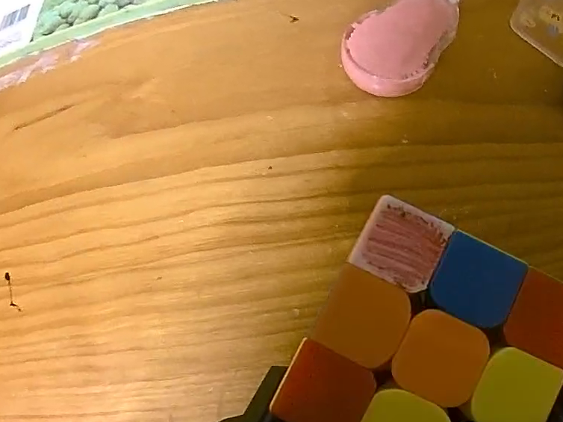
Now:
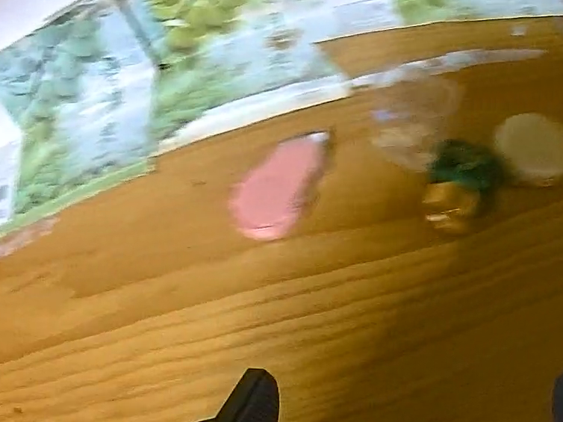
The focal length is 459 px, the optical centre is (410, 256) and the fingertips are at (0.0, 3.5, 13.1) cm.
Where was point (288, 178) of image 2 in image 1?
[416, 31]
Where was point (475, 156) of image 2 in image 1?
out of view
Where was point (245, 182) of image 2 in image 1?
[359, 25]
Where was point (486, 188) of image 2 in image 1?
out of view
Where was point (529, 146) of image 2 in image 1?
out of view
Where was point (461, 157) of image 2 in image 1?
out of view
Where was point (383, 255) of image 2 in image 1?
[513, 140]
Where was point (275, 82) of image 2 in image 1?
out of view
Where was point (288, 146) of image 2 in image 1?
out of view
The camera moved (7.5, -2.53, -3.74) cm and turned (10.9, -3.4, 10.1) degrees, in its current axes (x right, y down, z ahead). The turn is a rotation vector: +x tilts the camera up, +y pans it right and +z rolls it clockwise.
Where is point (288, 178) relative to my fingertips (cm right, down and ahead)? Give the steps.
Match in image 1: (416, 31)
Lens distortion: large, but it mostly cancels out here
With the camera's turn undone = (416, 31) rotated by (-10.9, 3.4, -10.1) degrees = (412, 131)
Disparity in x = 412 − 288 = 124 px
Pixels from centre = 412 − 410 = 2 px
Depth = (focal length × move right − pixels from centre × move ahead) / disparity = (459 × 7.5 − 2 × (-3.74)) / 124 = (3442.5 − (-7.48)) / 124 = 3449.98 / 124 = 27.8 cm
Right of the camera ≈ -7.7 cm
Down from the camera ≈ -4.9 cm
From the fingertips = (right, down, depth) − fingertips = (-7.7, -4.9, 27.8) − (0.0, 3.5, 13.1) = (-7.7, -8.4, 14.7) cm
Between the fingers? no
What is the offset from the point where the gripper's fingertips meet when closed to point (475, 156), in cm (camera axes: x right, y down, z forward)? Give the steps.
Match in image 1: out of view, so can't triangulate
Depth ≈ 24.8 cm
Right of the camera = (x − centre x) × depth / focal length = (475 − 410) × 24.8 / 459 = 3.5 cm
Down from the camera = (y − centre y) × depth / focal length = (156 − 256) × 24.8 / 459 = -5.4 cm
From the fingertips = (right, down, depth) − fingertips = (3.5, -5.4, 24.8) − (0.0, 3.5, 13.1) = (3.5, -8.9, 11.7) cm
Between the fingers? no
